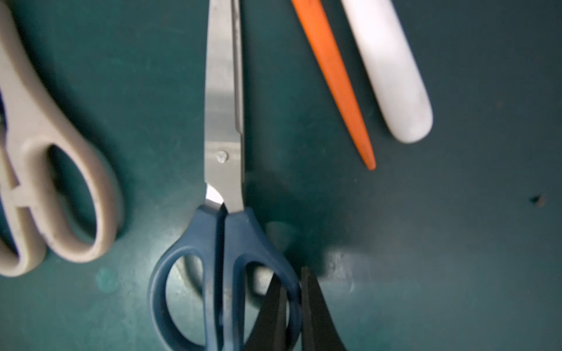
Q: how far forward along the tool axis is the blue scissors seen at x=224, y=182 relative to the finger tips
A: 10 mm
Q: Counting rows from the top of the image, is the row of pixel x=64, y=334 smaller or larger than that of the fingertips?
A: Larger
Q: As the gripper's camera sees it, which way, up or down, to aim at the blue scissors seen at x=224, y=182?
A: Up
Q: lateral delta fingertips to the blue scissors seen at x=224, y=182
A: 29 mm to the left
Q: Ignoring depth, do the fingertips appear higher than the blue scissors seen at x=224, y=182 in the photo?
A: No
